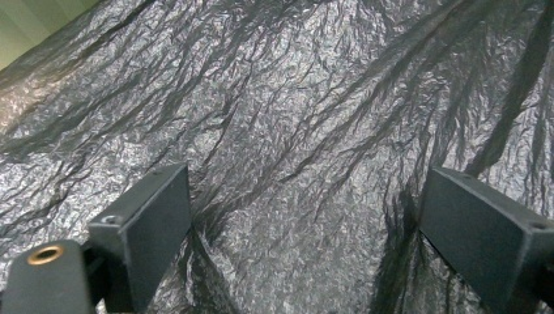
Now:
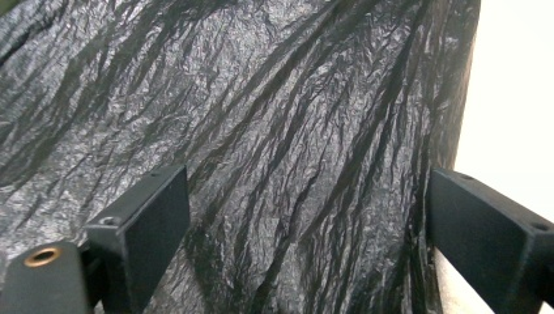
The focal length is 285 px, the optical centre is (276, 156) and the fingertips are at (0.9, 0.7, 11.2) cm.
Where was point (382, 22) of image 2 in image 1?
[496, 32]
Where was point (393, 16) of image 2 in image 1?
[506, 29]
